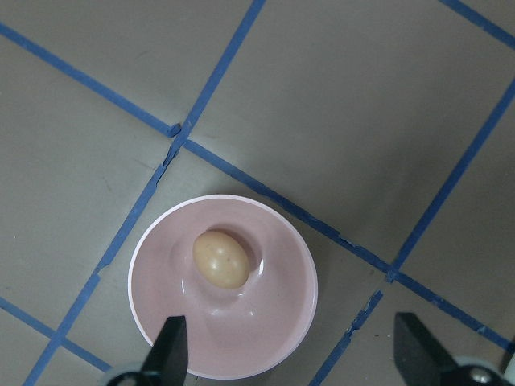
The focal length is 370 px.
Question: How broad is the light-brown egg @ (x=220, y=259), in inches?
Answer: 2.3 inches.

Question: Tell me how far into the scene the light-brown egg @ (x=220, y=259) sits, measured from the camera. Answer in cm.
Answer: 32.5 centimetres.

